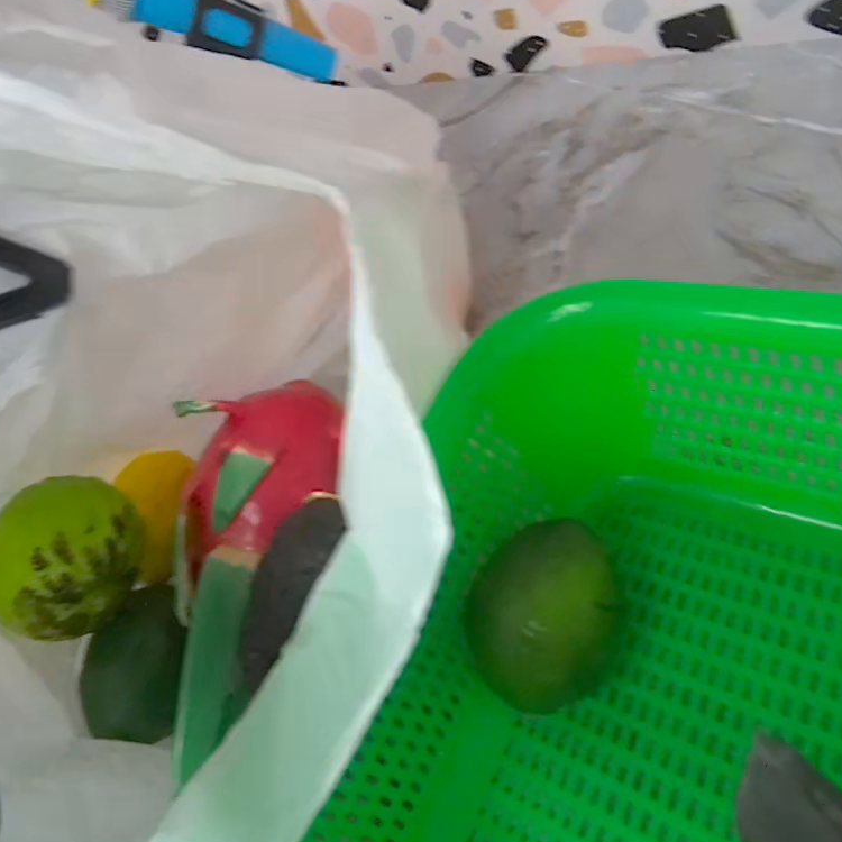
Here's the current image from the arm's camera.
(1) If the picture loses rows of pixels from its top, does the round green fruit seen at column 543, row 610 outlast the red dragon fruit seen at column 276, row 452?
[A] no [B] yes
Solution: [B]
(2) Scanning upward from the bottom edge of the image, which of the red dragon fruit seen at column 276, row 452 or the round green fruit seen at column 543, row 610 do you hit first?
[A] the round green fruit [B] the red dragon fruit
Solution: [A]
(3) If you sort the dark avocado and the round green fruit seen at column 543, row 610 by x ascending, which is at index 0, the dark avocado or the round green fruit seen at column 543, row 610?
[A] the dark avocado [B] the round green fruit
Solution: [A]
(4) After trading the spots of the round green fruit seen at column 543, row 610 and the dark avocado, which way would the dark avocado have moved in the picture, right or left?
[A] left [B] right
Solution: [B]
